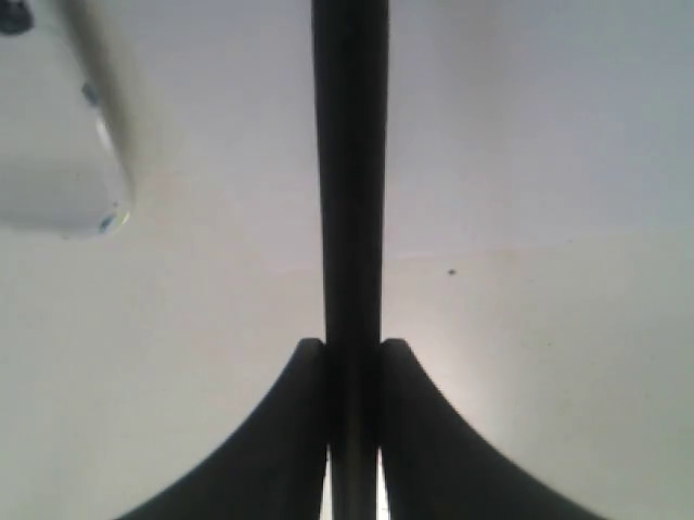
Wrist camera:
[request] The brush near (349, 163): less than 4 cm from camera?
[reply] no
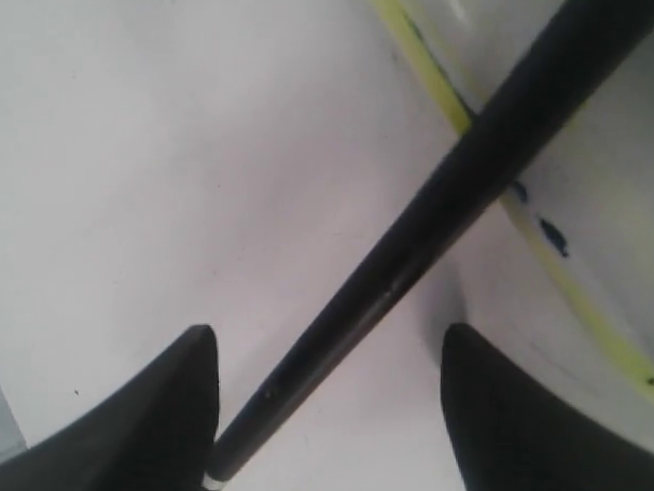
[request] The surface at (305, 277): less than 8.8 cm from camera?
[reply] no
